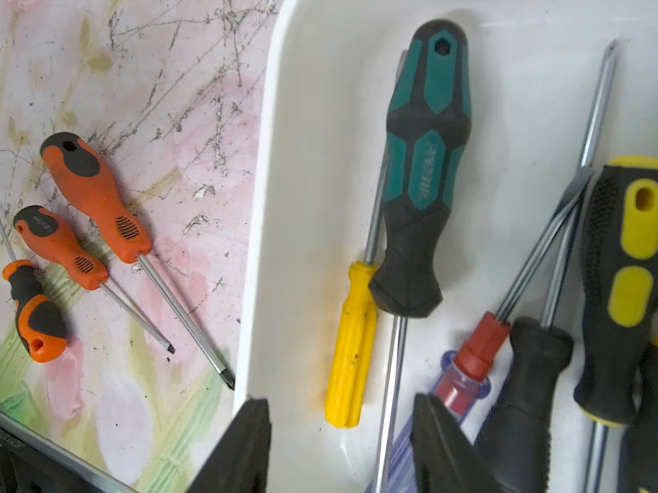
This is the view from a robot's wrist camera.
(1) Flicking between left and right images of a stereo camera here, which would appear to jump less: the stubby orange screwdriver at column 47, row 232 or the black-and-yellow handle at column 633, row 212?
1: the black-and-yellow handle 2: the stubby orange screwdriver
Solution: 2
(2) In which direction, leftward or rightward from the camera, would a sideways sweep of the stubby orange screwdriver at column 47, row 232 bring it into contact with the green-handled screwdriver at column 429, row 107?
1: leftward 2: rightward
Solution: 2
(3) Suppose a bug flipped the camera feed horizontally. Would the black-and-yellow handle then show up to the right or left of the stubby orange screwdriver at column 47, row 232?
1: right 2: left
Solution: 2
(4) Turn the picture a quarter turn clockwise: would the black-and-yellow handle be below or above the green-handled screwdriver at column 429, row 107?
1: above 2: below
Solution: 2
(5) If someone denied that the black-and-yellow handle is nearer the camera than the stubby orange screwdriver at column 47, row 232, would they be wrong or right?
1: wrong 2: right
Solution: 1
